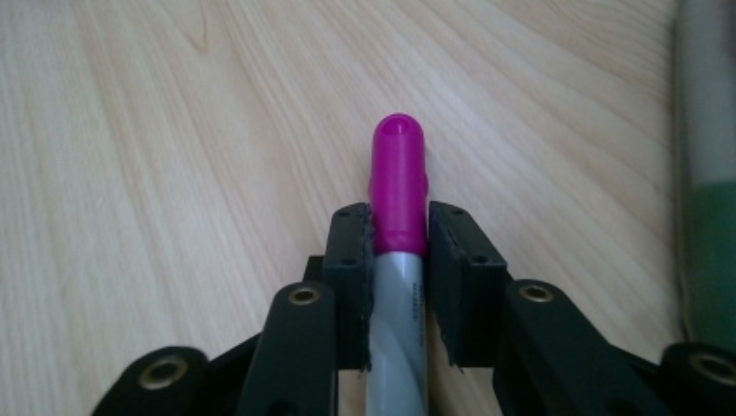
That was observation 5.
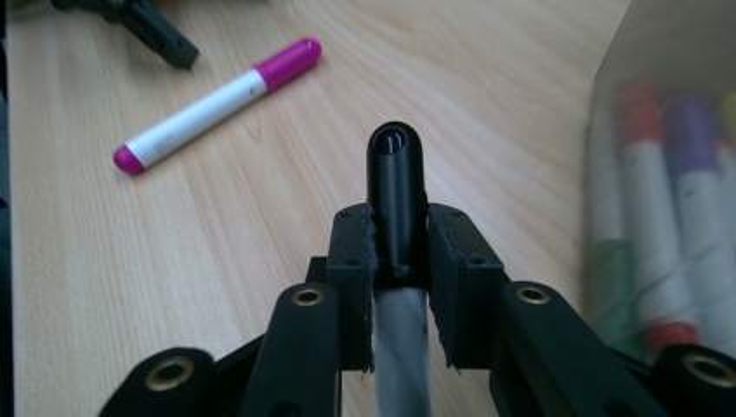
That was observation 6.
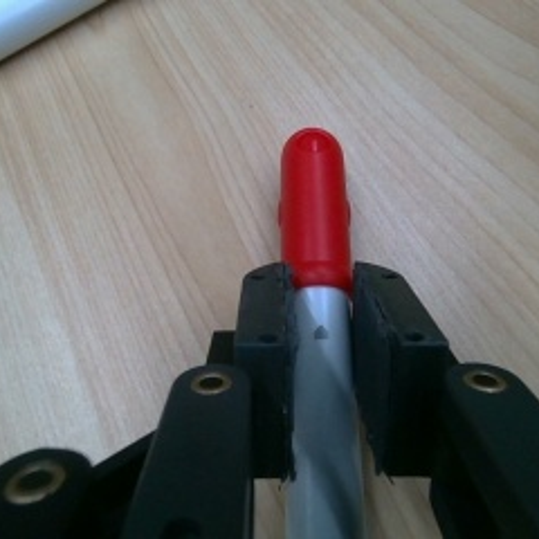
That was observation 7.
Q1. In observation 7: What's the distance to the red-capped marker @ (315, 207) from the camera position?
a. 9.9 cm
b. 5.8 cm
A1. a

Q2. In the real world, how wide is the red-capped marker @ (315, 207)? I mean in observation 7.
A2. 1.5 cm

